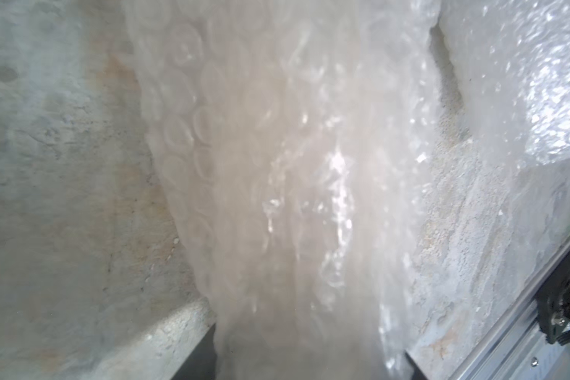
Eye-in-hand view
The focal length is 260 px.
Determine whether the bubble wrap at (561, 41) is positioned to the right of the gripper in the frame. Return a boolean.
true

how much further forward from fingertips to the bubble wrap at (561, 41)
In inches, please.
3.4 in

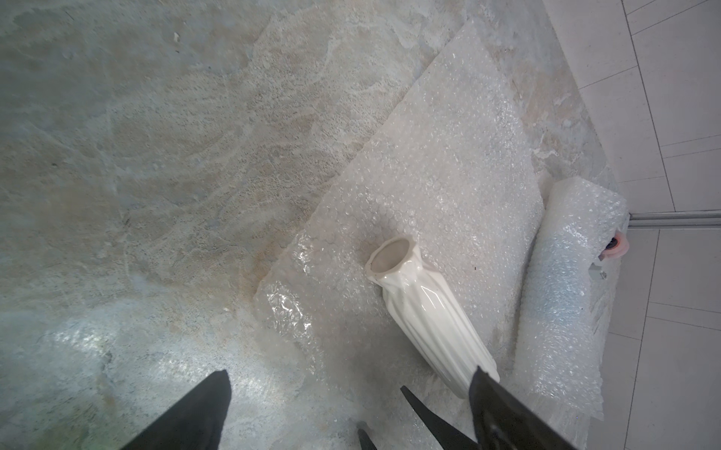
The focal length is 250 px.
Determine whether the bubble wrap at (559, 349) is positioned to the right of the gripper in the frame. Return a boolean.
true

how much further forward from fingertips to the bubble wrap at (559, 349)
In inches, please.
6.9 in

